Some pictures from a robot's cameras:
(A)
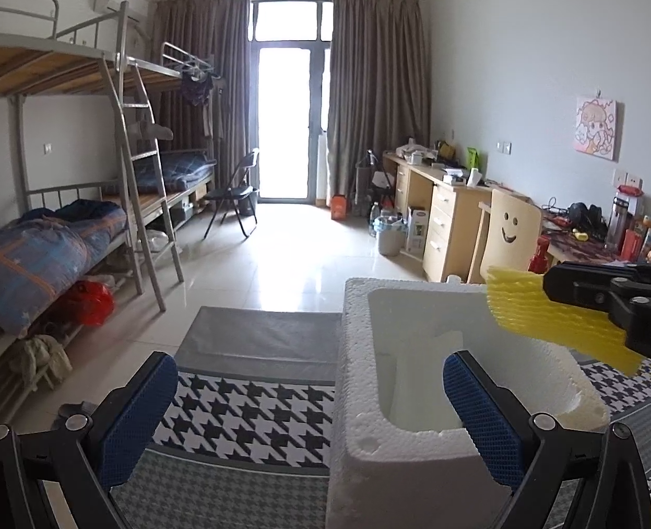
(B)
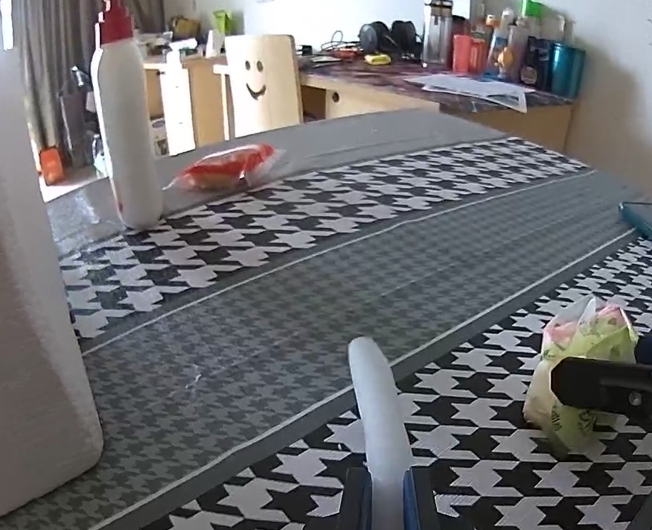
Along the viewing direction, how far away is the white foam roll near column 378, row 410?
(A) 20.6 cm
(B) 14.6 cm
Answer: (B) 14.6 cm
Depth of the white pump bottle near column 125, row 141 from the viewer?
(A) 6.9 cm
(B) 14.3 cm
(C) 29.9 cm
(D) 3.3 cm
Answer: (C) 29.9 cm
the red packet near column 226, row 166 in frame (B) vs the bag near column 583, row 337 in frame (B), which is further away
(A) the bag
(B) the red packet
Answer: (B) the red packet
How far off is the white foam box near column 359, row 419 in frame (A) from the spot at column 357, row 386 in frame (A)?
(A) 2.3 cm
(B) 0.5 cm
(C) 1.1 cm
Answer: (A) 2.3 cm
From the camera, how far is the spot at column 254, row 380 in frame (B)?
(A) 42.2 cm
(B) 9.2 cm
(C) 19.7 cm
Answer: (C) 19.7 cm
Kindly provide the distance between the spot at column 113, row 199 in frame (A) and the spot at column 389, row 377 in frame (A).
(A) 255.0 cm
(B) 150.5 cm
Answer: (A) 255.0 cm
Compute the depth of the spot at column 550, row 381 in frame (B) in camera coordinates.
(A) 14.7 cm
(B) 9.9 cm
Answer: (A) 14.7 cm
